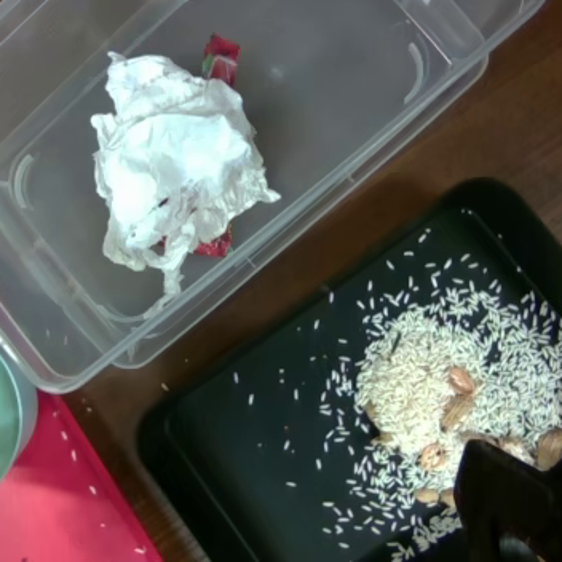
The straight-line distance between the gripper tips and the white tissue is 24.1 cm.
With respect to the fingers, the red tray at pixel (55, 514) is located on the left.
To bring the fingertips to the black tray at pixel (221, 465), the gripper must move 0.8 cm right, 19.2 cm down and 19.2 cm forward.
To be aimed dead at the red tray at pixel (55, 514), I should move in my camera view down.
